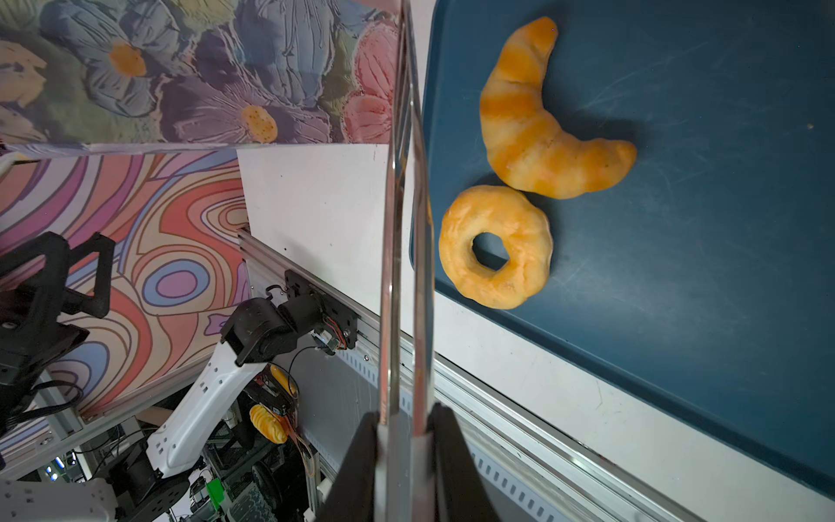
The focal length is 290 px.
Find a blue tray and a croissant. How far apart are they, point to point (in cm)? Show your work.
Blue tray: at (685, 301), depth ~ 20.2 cm
Croissant: at (540, 160), depth ~ 20.1 cm
Gap across the image ~ 13.6 cm
Depth gap = 20.2 - 20.1 = 0.1 cm
Total distance = sqrt(gap across the image**2 + depth gap**2) = sqrt(13.6**2 + 0.1**2) = 13.6 cm
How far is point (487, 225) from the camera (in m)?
0.25
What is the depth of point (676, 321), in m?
0.21
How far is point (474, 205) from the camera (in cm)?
25.6
